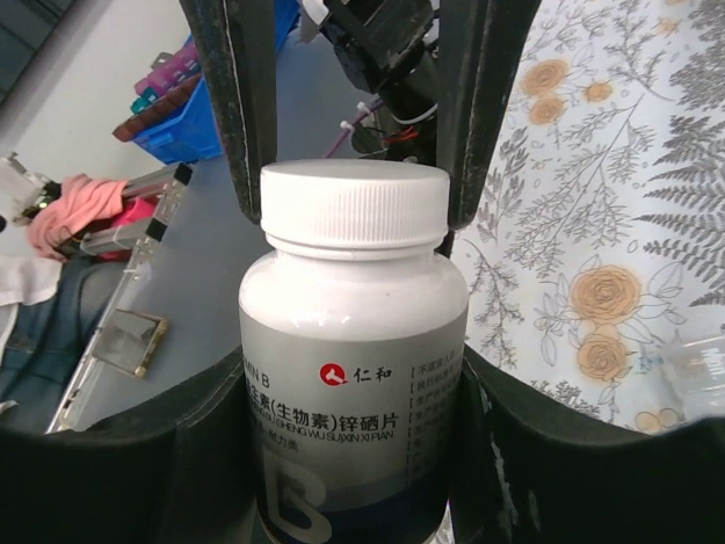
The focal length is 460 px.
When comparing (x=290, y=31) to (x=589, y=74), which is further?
(x=290, y=31)

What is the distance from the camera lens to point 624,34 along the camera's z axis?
14.44 inches

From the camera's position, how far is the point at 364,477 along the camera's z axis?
90 millimetres

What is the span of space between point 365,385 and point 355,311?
0.046ft

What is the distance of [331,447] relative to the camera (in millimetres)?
88

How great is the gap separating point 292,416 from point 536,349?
239 millimetres

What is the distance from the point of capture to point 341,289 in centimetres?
8.3

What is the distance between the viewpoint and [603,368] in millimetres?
263

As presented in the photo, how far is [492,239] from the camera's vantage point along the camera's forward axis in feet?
1.15

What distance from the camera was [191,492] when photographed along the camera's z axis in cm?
7.2

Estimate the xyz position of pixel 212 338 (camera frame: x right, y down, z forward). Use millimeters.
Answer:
(-167, 74, 505)

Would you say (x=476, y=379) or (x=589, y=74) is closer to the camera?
(x=476, y=379)

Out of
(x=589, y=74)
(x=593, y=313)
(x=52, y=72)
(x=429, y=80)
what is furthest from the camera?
(x=52, y=72)

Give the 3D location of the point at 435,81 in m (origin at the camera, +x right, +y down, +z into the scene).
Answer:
(0.067, -0.174, 0.419)

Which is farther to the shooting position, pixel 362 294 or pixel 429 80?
pixel 429 80

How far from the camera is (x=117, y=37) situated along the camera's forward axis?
4.703ft

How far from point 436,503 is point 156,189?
80.5 cm

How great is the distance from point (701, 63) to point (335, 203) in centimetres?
36.2

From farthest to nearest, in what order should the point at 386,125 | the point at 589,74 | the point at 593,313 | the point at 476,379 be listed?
the point at 386,125, the point at 589,74, the point at 593,313, the point at 476,379

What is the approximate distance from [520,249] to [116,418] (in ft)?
0.99

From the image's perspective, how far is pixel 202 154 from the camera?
0.73 meters

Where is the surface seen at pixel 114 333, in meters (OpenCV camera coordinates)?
(-0.352, 0.087, 0.639)

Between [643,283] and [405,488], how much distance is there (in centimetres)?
24.2
